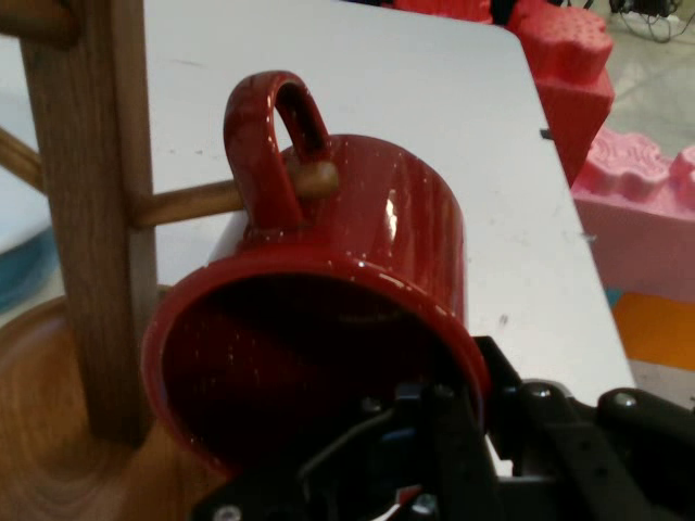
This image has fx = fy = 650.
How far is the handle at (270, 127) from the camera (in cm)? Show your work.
Physical span ≈ 3.5 cm
Edge pixels: (252, 75), (303, 220)
Span in pixels = √((303 - 252)² + (220 - 75)²) = 154 px
Depth = focal length · physical span / span in pixels = 650 · 3.5 / 154 = 14.8 cm
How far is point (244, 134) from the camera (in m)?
0.14
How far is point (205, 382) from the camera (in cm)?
19.2
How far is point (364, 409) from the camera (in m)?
0.14
